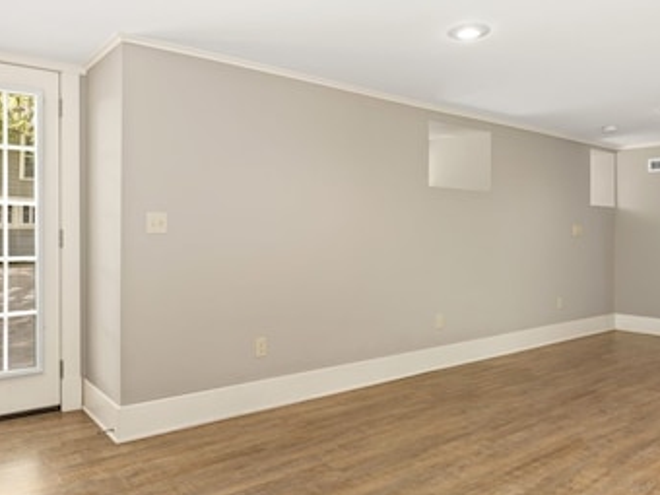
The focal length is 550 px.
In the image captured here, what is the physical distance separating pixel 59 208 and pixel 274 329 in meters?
1.69

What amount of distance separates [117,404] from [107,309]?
0.59 m

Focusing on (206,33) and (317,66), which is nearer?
(206,33)

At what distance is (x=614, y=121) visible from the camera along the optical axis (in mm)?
5840

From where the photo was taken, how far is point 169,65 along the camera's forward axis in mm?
3371

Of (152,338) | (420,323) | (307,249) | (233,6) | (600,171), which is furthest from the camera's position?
(600,171)

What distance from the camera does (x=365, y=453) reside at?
3.11 metres

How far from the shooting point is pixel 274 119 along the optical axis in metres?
3.88

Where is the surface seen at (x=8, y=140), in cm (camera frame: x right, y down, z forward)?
(-209, -69, 345)

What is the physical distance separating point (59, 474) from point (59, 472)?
2 cm

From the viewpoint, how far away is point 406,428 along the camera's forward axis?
3.53m

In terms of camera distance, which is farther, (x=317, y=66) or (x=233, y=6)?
(x=317, y=66)

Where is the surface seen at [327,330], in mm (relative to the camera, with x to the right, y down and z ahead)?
(-35, 638, 4212)

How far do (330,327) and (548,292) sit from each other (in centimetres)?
319

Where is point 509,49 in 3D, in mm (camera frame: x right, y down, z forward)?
(1103, -1230, 3560)

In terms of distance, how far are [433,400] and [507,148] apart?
2.96m

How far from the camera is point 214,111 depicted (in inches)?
141

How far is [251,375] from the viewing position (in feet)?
12.3

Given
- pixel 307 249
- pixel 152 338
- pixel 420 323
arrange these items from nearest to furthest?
pixel 152 338 < pixel 307 249 < pixel 420 323

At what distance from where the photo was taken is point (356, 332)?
4.41 metres

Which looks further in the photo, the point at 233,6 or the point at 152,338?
the point at 152,338

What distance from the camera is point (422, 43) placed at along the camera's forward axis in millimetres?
3418

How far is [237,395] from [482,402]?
5.85ft
